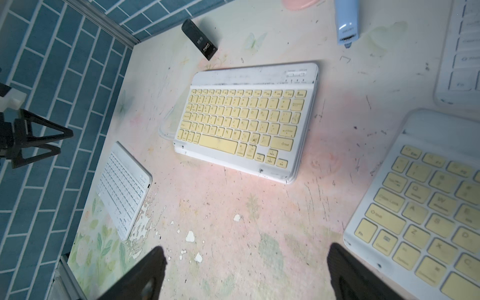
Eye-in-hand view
**Gripper needs to go left or right to reach the half-hidden yellow keyboard at (x=419, y=223)?**
right

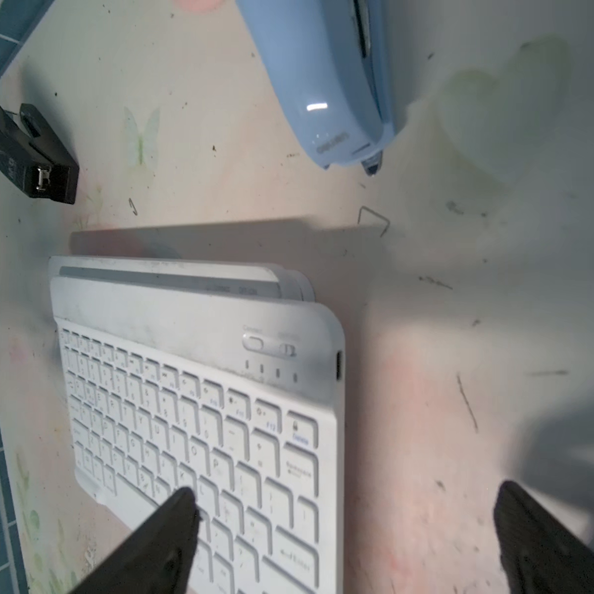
**Gripper needs to go left or right to reach the black stapler at (x=31, y=157)?**
left

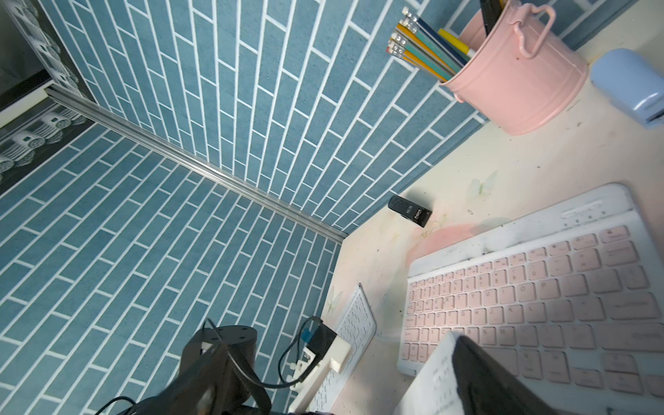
**Gripper needs to go left or right to reach the white keyboard at (x=556, y=300)?**
right

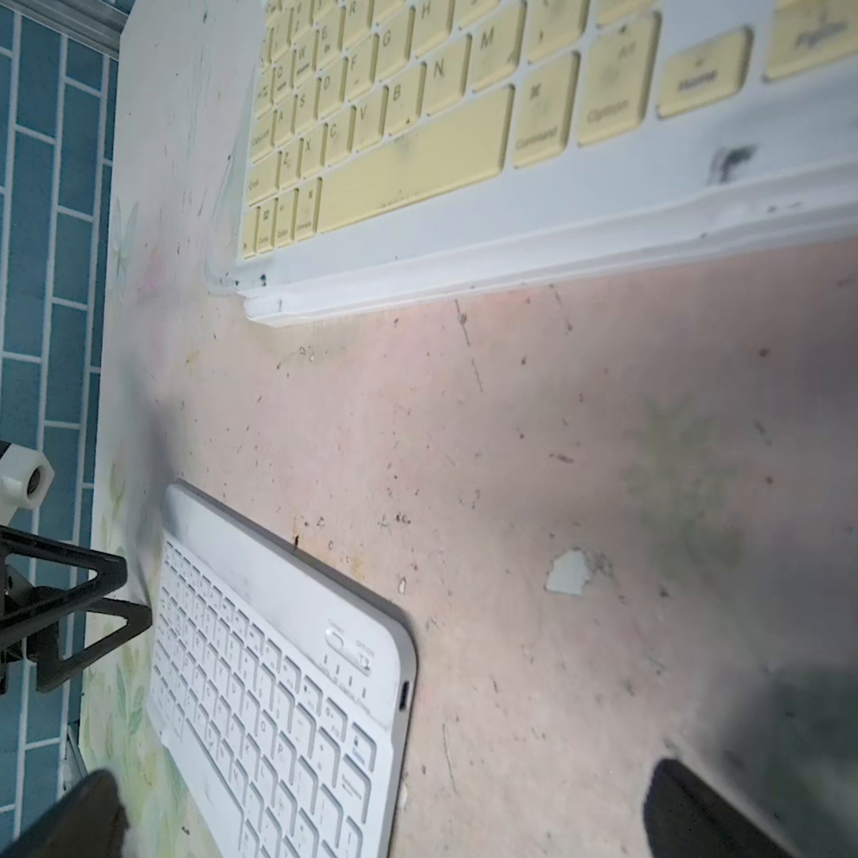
**Gripper needs to go left or right to reach the yellow-keyed keypad at (x=621, y=56)?**
right

